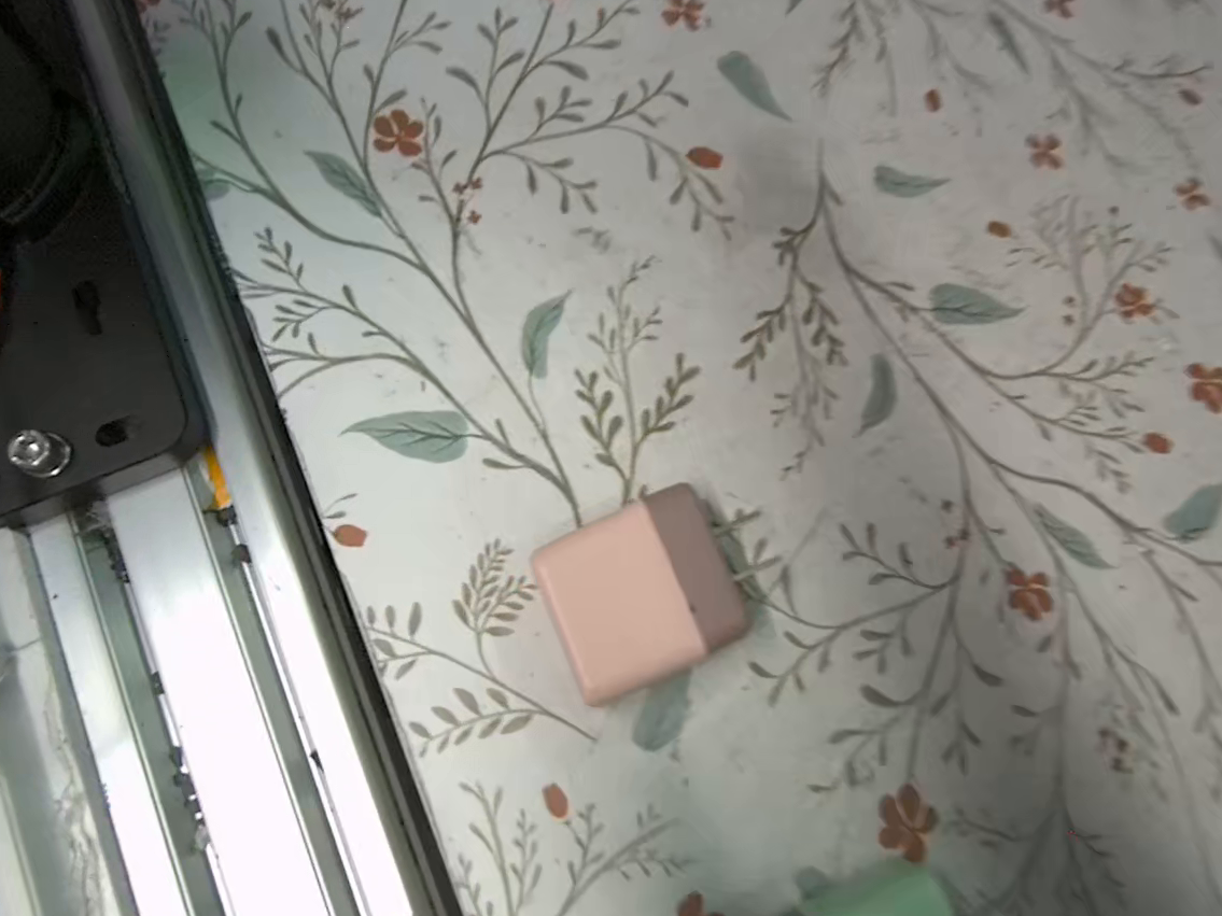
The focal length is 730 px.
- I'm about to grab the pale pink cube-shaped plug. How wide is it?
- 4.4 cm
